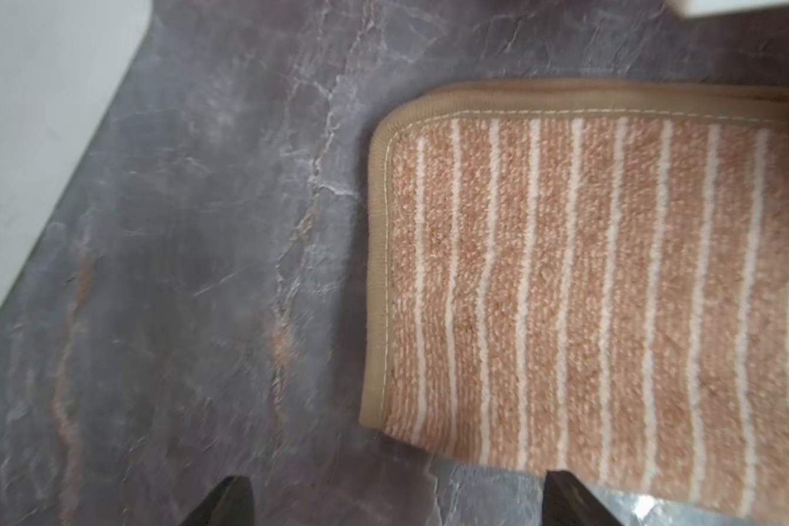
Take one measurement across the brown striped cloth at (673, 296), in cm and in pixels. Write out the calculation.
Real span ~ 12.4 cm
Edge pixels: (664, 497), (683, 87)
Span in pixels = sqrt((683 - 664)**2 + (497 - 87)**2) = 410 px
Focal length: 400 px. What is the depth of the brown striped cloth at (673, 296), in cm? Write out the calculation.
Distance from the camera = focal length * real span / span in pixels = 400 * 12.4 / 410 = 12.1 cm
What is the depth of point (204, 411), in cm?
16.6
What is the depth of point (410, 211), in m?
0.150
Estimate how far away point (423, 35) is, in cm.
15.2
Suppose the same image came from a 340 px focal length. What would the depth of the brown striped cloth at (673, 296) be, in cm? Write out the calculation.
Distance from the camera = focal length * real span / span in pixels = 340 * 12.4 / 410 = 10.3 cm
